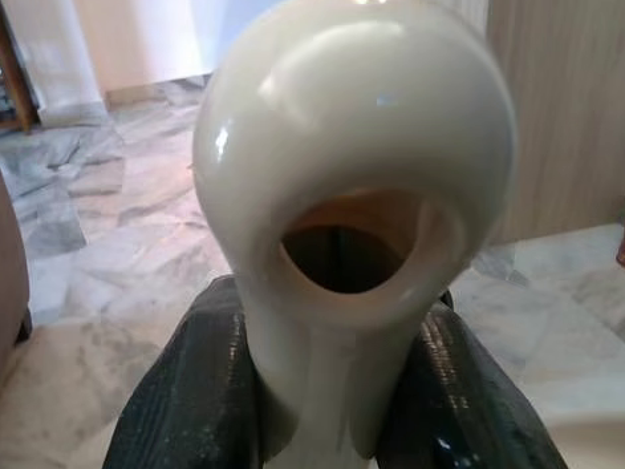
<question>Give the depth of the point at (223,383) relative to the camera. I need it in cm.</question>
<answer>6.4 cm</answer>
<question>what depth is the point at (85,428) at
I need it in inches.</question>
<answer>40.3 in</answer>
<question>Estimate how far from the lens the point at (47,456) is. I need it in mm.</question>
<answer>972 mm</answer>
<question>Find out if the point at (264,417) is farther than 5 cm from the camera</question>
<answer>Yes</answer>
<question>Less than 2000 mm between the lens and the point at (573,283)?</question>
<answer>Yes</answer>
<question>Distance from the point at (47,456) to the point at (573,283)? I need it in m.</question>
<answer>1.195 m</answer>
